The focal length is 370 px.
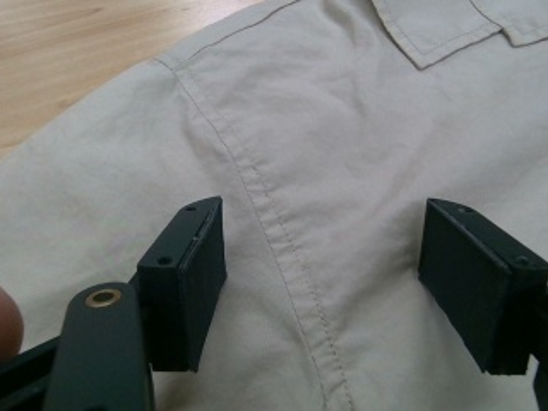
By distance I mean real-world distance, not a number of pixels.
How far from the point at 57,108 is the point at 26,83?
0.87 inches

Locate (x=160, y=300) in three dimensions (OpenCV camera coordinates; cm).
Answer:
(-2.1, 1.8, 7.0)

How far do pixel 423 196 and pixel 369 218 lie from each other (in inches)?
0.74

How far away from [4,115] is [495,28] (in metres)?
0.20

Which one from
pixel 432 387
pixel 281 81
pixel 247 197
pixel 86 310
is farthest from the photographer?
pixel 281 81

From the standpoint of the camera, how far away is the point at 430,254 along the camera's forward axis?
0.301ft

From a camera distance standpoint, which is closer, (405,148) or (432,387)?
(432,387)

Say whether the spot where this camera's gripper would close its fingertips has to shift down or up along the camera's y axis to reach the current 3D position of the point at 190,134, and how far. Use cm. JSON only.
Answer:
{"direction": "up", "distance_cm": 3.1}

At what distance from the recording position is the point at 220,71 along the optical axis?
0.14m

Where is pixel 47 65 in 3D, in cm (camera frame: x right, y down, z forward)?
(-9.4, -5.8, 15.9)

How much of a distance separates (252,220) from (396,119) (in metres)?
0.06

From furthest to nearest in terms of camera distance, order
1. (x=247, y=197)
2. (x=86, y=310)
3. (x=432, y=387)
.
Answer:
(x=247, y=197)
(x=432, y=387)
(x=86, y=310)

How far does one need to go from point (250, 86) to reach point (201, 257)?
0.08m

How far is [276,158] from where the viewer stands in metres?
0.12

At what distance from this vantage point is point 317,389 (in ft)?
0.28

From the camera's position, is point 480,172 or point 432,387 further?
point 480,172

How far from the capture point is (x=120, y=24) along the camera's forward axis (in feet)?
0.56

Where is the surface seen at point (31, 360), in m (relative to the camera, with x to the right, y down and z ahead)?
(-0.041, 0.026, 0.064)

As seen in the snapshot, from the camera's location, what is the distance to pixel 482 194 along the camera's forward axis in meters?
0.10

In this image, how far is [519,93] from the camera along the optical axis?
5.48 inches

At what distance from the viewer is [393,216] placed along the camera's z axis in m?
0.10

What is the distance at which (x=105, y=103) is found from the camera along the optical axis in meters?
0.14

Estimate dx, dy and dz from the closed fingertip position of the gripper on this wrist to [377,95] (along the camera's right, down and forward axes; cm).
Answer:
(2.3, -4.8, 2.1)

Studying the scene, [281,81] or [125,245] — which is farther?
[281,81]

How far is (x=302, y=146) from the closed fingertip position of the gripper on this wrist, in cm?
2.8

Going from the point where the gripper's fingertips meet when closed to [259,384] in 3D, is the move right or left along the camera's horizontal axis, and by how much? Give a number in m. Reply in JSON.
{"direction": "left", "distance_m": 0.018}

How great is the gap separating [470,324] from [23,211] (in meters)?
0.13
